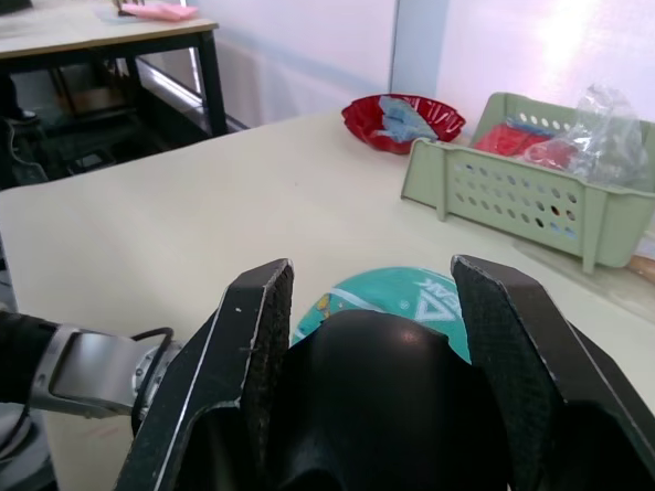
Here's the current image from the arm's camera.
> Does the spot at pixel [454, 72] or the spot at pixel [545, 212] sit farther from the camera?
spot at pixel [454, 72]
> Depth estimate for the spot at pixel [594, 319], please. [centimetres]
46.9
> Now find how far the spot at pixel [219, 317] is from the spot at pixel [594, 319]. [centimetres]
51.1
